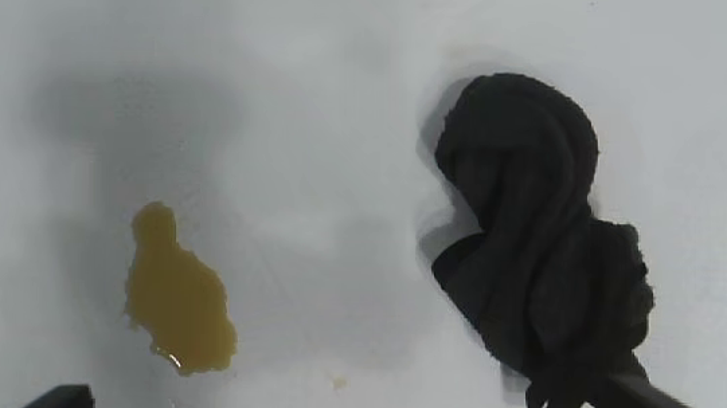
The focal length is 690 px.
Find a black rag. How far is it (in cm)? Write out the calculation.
Location: (551, 289)
Opposite edges: (466, 89), (593, 390)
Apparent span = sqrt((593 - 466)^2 + (390 - 89)^2) = 327 px
Physical span: about 11.3 cm
Depth = focal length * physical span / apparent span = 690 * 11.3 / 327 = 23.8 cm
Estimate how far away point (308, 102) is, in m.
0.285
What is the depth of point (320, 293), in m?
0.281
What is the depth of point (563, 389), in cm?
23.3
